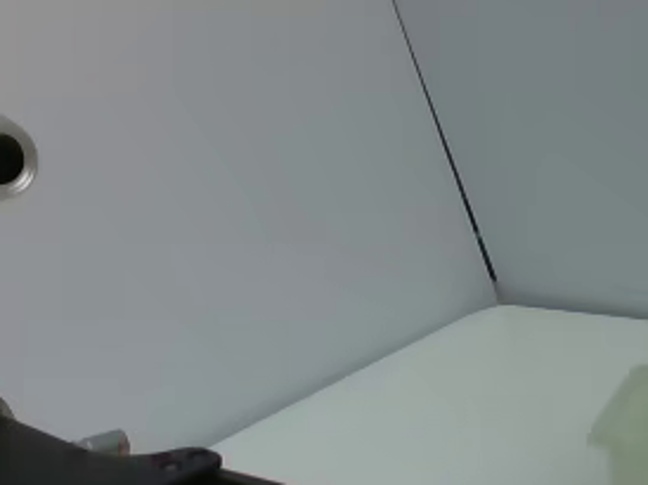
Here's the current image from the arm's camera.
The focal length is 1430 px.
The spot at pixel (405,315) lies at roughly 99.9 centimetres from the camera.
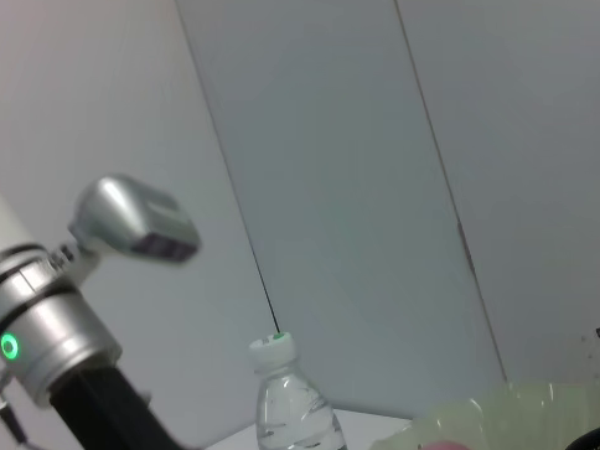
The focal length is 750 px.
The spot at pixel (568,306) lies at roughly 59.9 centimetres from the camera.
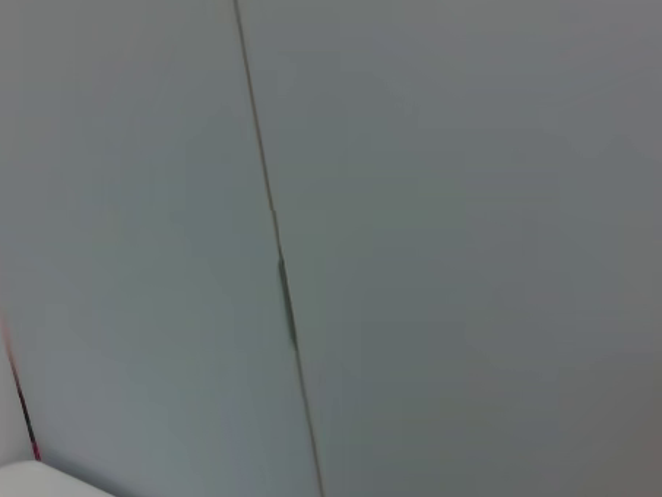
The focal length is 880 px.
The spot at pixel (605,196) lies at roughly 32.5 centimetres from the camera.
